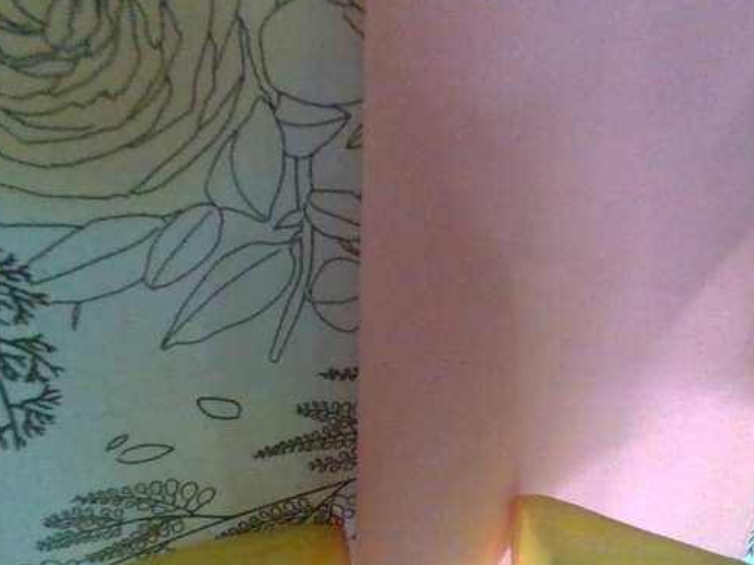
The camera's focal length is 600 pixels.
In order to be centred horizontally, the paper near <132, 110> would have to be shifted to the right.
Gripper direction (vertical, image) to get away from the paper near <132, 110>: down.
